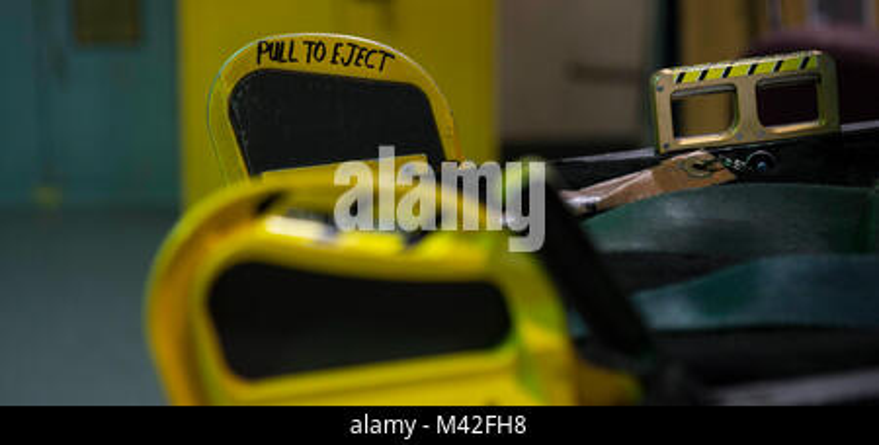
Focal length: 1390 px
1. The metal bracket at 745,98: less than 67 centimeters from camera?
No
